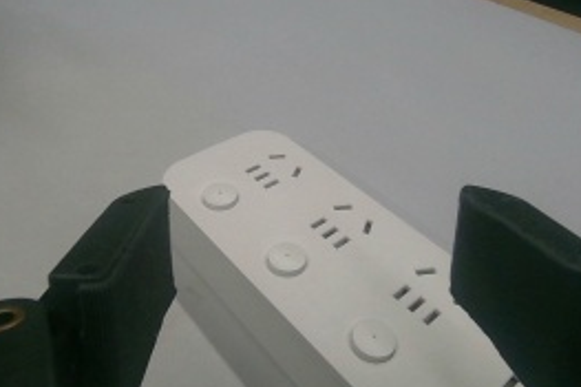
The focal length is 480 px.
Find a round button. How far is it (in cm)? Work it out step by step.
Location: (372, 337)
Edges: (350, 340), (396, 340)
Size in the image = 396 - 350 = 46 px
True size ≈ 1.5 cm
Distance from the camera = focal length × true size / size in the image = 480 × 1.5 / 46 = 15.7 cm
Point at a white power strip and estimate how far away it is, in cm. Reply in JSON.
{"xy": [370, 365], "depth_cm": 14.7}
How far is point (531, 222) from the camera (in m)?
0.084
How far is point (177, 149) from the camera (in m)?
0.273
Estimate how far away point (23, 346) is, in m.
0.060
